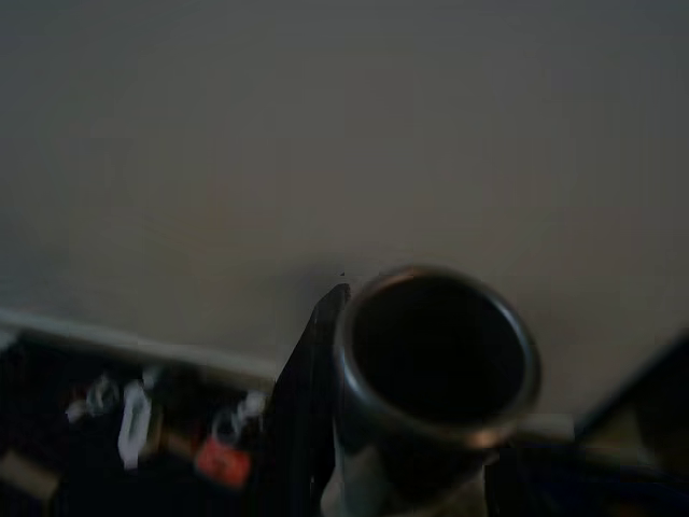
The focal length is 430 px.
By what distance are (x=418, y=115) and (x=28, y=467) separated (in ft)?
2.56

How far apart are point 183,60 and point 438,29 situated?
0.604 ft

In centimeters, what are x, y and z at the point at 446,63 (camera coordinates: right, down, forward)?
(6.6, -12.7, 27.6)

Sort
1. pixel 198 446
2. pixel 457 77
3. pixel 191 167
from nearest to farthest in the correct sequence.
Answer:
1. pixel 457 77
2. pixel 191 167
3. pixel 198 446

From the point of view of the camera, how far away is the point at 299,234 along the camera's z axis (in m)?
0.44

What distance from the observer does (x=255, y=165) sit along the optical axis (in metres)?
0.38

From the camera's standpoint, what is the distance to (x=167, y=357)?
0.72m

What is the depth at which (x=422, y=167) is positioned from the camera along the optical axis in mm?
342

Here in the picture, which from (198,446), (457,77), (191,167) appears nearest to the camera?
(457,77)

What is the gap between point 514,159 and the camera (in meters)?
0.32

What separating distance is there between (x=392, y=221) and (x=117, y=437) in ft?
1.96

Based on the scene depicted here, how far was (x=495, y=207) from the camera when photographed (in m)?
0.35

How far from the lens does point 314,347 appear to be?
8.1cm

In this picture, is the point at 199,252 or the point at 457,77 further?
the point at 199,252

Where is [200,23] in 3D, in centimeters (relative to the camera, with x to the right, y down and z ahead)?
(-9.7, -16.1, 29.1)

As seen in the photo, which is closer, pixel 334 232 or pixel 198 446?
pixel 334 232

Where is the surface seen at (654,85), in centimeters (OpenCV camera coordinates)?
(18.8, -10.6, 25.9)

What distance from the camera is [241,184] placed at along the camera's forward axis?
1.317 feet

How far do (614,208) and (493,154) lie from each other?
0.346 ft

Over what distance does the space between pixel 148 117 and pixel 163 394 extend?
481 millimetres

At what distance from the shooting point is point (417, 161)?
1.112 feet

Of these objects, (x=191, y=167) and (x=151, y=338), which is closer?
(x=191, y=167)

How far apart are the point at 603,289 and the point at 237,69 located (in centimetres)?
36.9
